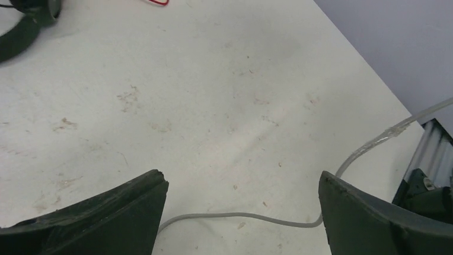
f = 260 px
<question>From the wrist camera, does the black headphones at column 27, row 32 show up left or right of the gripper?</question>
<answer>Left.</answer>
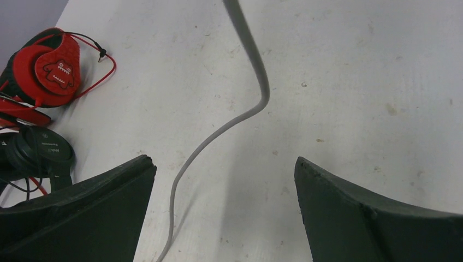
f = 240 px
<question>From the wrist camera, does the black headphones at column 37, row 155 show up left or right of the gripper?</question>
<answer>Left.</answer>
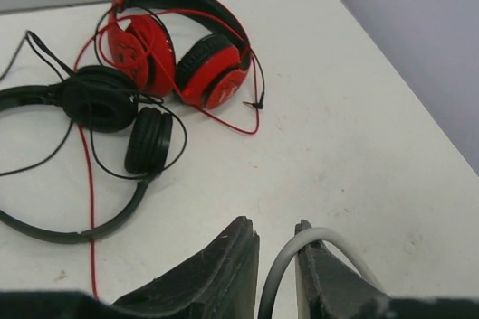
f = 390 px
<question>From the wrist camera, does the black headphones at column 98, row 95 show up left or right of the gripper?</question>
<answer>Left.</answer>
